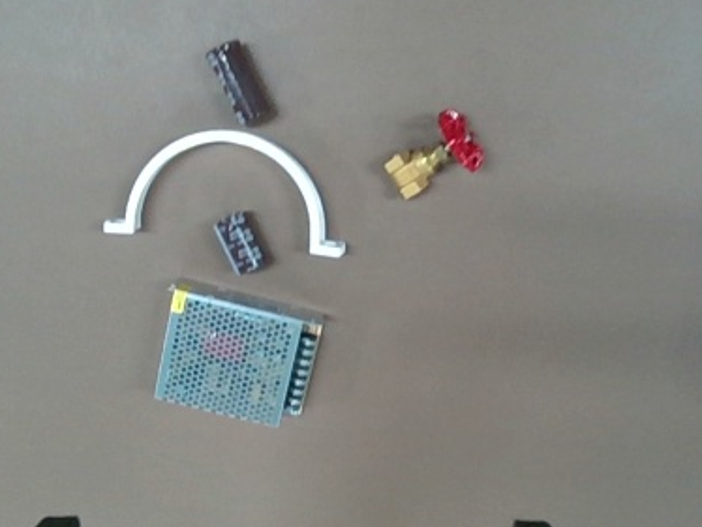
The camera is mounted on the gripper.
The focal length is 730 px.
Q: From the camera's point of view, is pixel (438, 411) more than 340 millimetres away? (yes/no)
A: yes
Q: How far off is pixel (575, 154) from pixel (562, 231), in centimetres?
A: Approximately 6.4 centimetres.
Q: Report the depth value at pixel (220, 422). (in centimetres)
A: The camera is 65.7 centimetres from pixel (220, 422).
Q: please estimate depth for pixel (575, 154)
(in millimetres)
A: Pixel (575, 154) sits about 595 millimetres away.
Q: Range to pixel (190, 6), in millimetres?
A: Approximately 582 millimetres.
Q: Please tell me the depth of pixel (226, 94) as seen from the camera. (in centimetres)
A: Pixel (226, 94) sits about 59.5 centimetres away.
